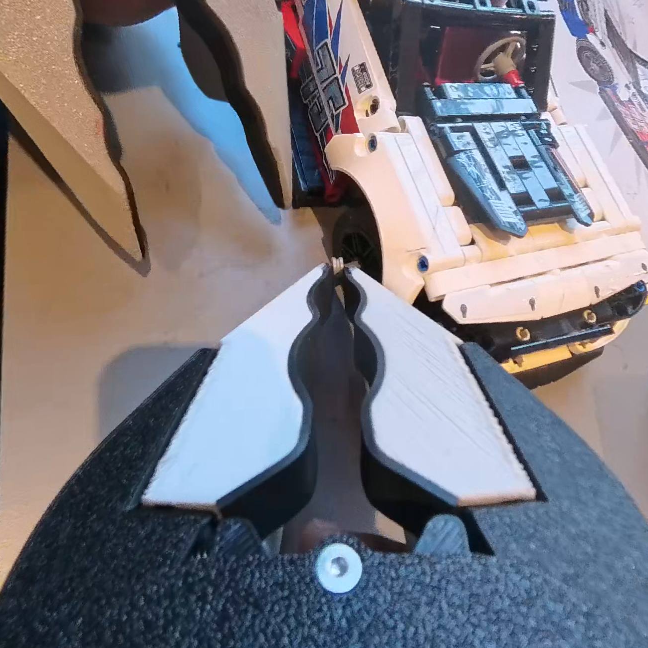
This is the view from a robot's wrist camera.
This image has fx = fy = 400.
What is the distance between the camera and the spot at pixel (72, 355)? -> ~5.7 inches
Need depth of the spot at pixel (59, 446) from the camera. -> ~5.3 inches
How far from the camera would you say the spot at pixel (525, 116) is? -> ~6.3 inches
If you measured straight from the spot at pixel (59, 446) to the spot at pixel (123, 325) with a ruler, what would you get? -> ~1.7 inches
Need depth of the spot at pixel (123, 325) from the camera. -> ~5.9 inches
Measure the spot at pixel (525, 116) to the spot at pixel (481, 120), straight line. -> ~0.9 inches
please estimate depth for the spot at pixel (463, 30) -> ~5.9 inches
